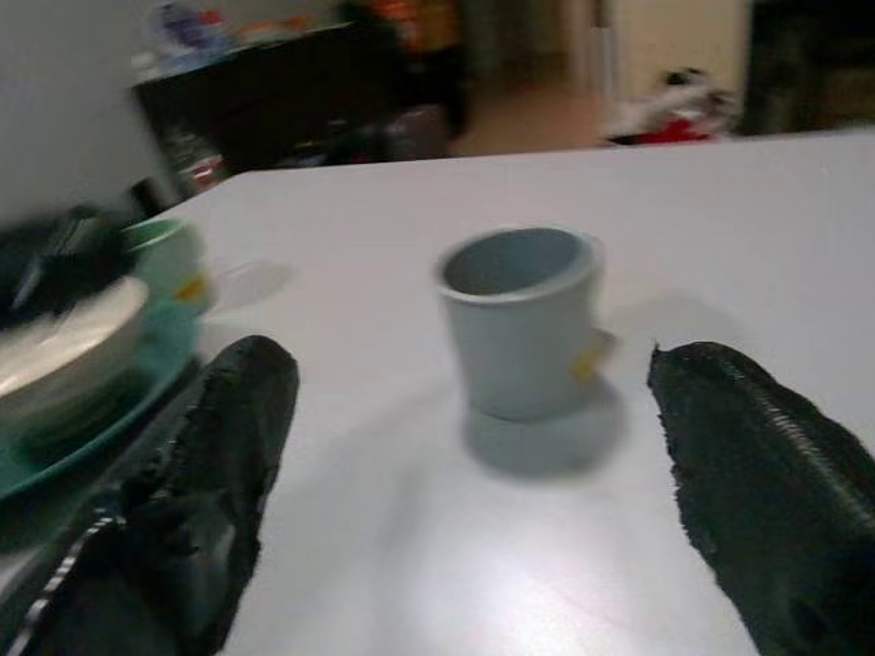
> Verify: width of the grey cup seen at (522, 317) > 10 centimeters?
Nope
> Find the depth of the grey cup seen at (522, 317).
I'd say 25.3 centimeters.
